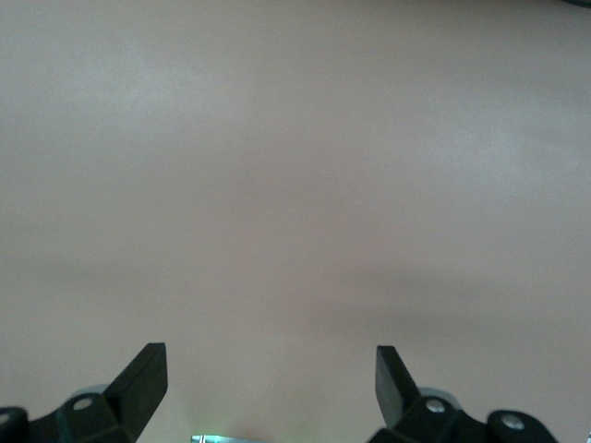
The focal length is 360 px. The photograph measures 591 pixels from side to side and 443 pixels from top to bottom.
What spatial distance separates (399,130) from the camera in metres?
0.591

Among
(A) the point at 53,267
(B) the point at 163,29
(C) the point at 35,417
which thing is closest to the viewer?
(B) the point at 163,29

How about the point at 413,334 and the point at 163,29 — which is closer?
the point at 163,29

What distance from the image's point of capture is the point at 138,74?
56.6cm

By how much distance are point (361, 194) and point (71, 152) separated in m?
0.484

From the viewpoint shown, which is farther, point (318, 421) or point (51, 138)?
point (318, 421)

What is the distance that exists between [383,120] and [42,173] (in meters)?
0.571

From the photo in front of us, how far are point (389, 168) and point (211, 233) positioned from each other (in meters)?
0.319

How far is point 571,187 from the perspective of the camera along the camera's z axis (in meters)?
0.613

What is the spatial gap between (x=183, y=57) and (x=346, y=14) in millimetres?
268

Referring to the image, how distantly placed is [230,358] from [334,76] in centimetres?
52.0

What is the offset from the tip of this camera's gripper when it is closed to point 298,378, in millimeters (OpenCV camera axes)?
(12, 226, 489)

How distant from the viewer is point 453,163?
0.602 m

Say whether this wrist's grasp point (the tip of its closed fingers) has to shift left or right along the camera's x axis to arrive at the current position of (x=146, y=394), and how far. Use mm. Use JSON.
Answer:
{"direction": "left", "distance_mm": 45}

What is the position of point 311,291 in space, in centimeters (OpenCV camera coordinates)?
(2.4, 12.0, 62.8)

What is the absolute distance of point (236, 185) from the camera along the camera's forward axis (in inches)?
23.49

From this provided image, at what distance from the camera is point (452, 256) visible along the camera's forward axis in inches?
24.66

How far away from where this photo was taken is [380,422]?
0.670 meters

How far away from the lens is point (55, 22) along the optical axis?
1.807ft

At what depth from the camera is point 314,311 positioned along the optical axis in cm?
63.4

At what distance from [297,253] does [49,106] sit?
0.468 meters

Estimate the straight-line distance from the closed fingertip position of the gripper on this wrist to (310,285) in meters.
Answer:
0.467

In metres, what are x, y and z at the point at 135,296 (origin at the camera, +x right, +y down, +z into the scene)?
(-0.284, 0.129, 0.621)

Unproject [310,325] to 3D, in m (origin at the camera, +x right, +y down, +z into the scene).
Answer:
(0.023, 0.183, 0.638)

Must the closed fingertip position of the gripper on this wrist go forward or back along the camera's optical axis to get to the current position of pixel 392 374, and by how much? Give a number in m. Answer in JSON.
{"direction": "back", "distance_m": 0.041}

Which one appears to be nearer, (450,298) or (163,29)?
(163,29)

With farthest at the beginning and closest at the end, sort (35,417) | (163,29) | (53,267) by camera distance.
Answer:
1. (35,417)
2. (53,267)
3. (163,29)
